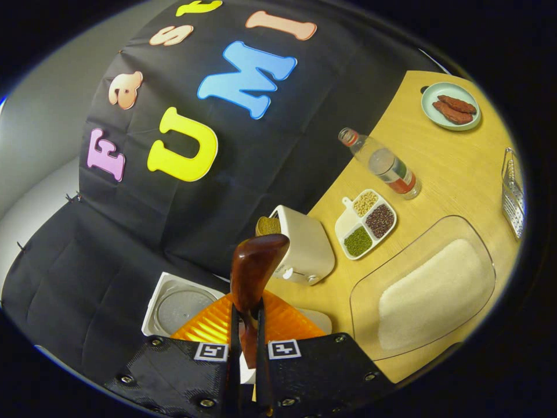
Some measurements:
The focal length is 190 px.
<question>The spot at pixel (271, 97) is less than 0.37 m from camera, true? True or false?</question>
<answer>false</answer>
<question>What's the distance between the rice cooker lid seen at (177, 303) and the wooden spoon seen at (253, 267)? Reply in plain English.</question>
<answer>Just about 0.586 m.</answer>
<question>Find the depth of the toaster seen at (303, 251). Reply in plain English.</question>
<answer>0.439 m or so.</answer>
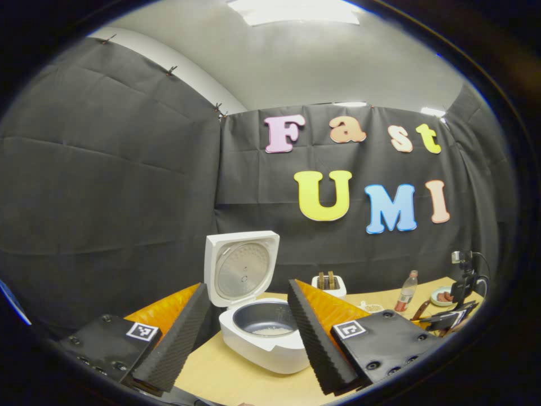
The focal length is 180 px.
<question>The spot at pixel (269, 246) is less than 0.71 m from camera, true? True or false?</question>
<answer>true</answer>
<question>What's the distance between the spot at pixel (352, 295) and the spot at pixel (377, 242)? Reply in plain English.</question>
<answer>Just about 0.347 m.</answer>
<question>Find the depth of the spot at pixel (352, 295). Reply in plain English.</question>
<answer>0.750 m or so.</answer>
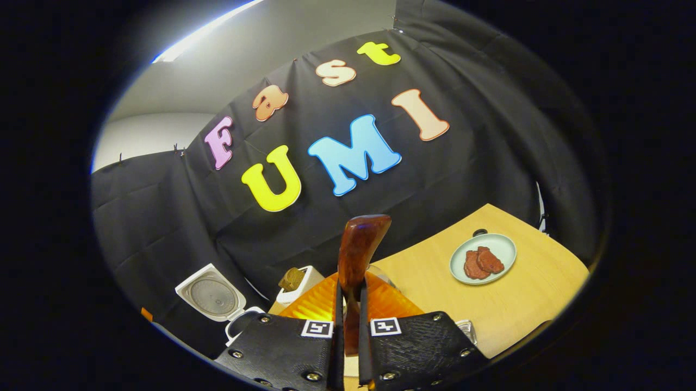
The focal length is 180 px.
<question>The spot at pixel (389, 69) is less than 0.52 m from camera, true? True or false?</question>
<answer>false</answer>
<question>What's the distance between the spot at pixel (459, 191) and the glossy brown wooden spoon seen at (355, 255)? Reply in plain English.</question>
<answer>Just about 0.806 m.</answer>
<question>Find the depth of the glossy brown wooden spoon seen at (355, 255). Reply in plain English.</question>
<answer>0.093 m or so.</answer>
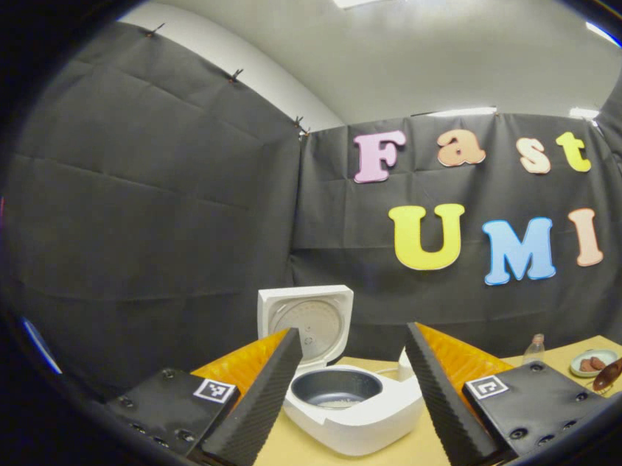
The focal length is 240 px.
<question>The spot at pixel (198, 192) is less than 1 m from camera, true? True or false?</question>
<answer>true</answer>
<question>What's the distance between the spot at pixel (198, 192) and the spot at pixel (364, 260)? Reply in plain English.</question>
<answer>Just about 0.766 m.</answer>
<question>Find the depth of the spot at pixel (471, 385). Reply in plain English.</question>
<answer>0.056 m or so.</answer>
